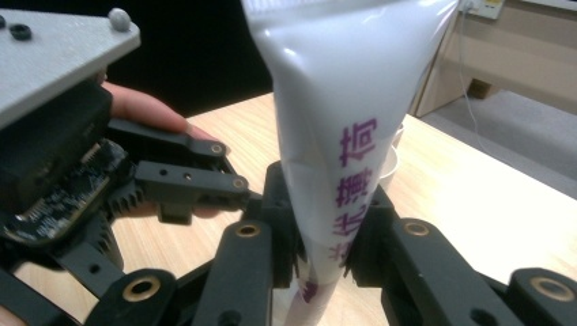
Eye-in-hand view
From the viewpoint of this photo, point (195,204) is 0.137m away.
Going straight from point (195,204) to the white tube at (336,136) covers 0.105m.
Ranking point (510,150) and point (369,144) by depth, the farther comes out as point (510,150).
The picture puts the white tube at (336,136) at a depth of 0.048m.
